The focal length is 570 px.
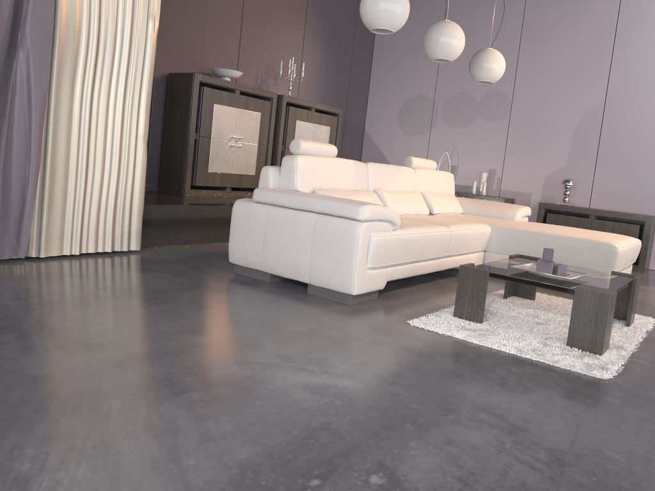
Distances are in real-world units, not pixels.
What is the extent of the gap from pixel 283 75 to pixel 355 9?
1.65 meters

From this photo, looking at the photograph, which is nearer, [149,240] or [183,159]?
[149,240]

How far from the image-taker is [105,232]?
11.6 feet

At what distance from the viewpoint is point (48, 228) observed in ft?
10.6

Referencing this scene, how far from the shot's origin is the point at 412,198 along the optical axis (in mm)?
4390

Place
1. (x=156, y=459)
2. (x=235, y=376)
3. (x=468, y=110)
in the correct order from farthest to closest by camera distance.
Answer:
(x=468, y=110) > (x=235, y=376) > (x=156, y=459)

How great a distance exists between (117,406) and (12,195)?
74.1 inches

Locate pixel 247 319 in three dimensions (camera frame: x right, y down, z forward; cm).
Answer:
(-35, 45, 249)

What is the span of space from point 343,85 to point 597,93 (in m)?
2.97

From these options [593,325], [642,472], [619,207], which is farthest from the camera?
[619,207]

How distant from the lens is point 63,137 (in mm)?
3242

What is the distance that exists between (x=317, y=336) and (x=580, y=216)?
463 cm

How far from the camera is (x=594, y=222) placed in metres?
5.72

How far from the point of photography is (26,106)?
116 inches

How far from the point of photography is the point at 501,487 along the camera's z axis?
4.39 feet

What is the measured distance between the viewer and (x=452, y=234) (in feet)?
12.2

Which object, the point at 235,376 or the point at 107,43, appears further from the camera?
the point at 107,43

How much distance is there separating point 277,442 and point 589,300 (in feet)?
5.52

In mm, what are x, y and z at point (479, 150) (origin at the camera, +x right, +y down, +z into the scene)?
(1839, -811, 6857)

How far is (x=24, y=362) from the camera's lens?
5.80 ft

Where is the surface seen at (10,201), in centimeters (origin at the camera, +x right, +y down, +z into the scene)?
(-165, -9, 295)

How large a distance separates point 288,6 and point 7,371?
539cm
